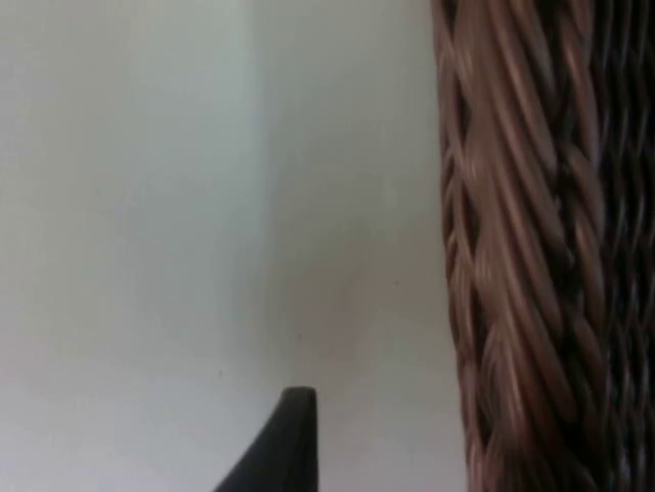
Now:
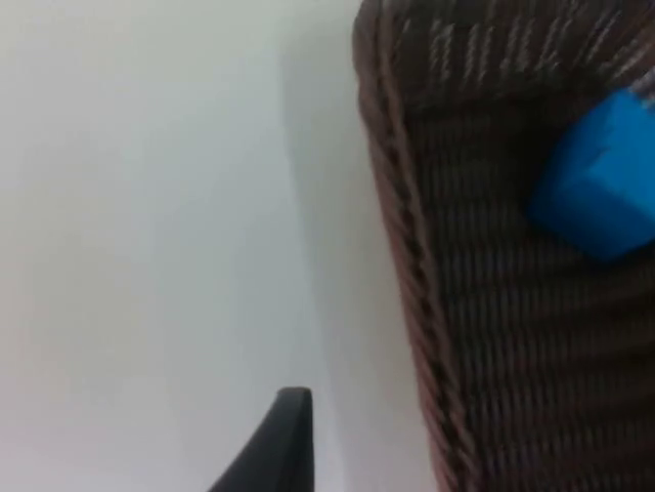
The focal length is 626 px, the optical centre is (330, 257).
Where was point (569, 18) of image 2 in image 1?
out of view
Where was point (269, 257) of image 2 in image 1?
[207, 177]
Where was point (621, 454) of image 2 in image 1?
out of view
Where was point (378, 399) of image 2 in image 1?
[391, 466]
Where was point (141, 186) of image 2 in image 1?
out of view
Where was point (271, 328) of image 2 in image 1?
[200, 330]
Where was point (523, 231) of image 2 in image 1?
out of view
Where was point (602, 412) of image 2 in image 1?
out of view
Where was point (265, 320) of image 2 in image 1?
[188, 312]
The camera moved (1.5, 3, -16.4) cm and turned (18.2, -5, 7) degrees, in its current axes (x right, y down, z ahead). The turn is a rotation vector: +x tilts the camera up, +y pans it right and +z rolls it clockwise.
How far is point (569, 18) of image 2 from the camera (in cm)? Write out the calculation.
In image 1: out of view, so can't triangulate
Depth ≈ 30.1 cm
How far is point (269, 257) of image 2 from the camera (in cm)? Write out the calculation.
In image 1: (207, 177)
Lens distortion: small
Without the rotation = (207, 177) rotated by (-18.2, 5, -7) degrees = (265, 390)
Disparity in y = 390 - 257 = 133 px
Pixels from centre = 390 - 257 = 133 px
Depth = (focal length * move down - pixels from centre * move ahead) / disparity = (626 * 3 - 133 * (-16.4)) / 133 = (1878 - (-2181.2)) / 133 = 4059.2 / 133 = 30.5 cm
